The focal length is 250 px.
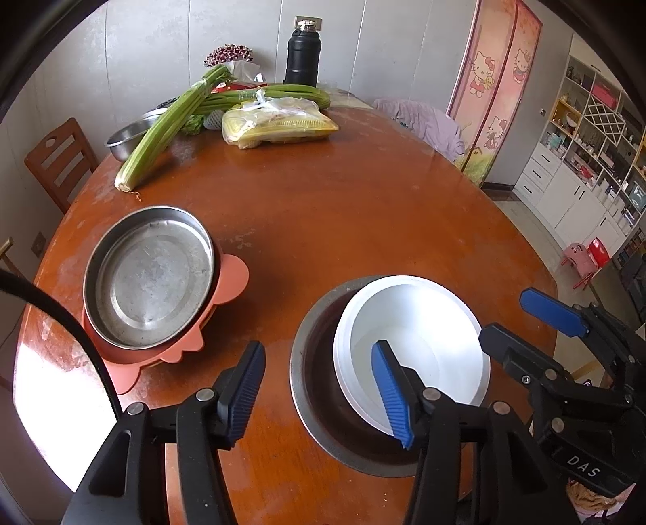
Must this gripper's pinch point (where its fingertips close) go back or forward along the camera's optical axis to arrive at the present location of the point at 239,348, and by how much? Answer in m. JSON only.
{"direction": "forward", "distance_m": 0.056}

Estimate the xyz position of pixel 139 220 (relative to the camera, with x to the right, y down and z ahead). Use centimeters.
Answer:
(-17.9, -6.1, 19.2)

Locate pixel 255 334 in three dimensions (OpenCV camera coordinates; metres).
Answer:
(-0.053, 0.043, 0.195)

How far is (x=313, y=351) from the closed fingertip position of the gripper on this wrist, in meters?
0.020

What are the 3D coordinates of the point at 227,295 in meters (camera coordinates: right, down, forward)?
(-0.069, 0.009, 0.176)

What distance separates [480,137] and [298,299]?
2.146m

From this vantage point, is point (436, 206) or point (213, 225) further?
point (436, 206)

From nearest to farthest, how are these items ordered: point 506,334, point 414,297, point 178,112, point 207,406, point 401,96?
point 207,406, point 506,334, point 414,297, point 178,112, point 401,96

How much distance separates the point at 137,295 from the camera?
0.178m

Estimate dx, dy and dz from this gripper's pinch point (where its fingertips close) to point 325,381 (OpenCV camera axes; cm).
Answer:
(0.3, 2.4, 0.8)

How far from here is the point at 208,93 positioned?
38.4cm

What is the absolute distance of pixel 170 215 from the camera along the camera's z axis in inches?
7.96

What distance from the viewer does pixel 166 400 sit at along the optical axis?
0.496ft

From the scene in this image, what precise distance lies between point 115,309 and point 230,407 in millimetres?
184

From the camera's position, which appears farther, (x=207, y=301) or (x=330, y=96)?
(x=330, y=96)

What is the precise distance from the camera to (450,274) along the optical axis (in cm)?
25.8

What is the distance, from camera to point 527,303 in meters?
0.132

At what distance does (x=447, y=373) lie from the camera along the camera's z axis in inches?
6.13

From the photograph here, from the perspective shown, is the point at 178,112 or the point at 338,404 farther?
the point at 178,112

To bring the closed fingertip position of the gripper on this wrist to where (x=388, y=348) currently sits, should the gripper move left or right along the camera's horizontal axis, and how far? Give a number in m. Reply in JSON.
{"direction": "right", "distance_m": 0.032}

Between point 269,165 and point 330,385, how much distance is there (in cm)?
34.1

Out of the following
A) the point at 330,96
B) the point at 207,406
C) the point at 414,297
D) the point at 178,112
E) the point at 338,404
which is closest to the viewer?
the point at 207,406

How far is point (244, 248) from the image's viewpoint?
248 millimetres

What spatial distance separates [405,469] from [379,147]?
0.524 m

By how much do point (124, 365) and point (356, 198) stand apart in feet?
1.053

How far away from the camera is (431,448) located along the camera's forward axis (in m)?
0.051

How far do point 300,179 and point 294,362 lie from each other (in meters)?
0.276
